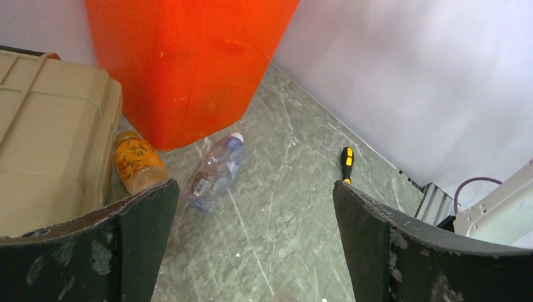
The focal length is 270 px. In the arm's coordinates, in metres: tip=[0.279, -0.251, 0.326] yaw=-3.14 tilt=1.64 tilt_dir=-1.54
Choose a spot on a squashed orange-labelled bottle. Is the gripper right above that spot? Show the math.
Squashed orange-labelled bottle: pixel (141, 168)
Where the gripper would land: below the image
Error right in the image ≈ -0.106 m
Error up in the image ≈ 0.161 m
Image right, in the arm's axes = (cos(yaw), sin(yaw)) = (cos(-3.14), sin(-3.14)) = (-1.000, -0.002)
Image up, in the arm's axes = (-sin(yaw), cos(yaw)) = (0.002, -1.000)
Move = error right × image right + error up × image up = -0.106 × (-1.000, -0.002) + 0.161 × (0.002, -1.000) = (0.106, -0.161) m
Target = tip + move = (0.279, -0.251) + (0.106, -0.161) = (0.385, -0.412) m
Length of the move = √(0.106² + (-0.161)²) = 0.193 m
Lined up (within 0.02 m)? 0.193 ≥ 0.02, so no
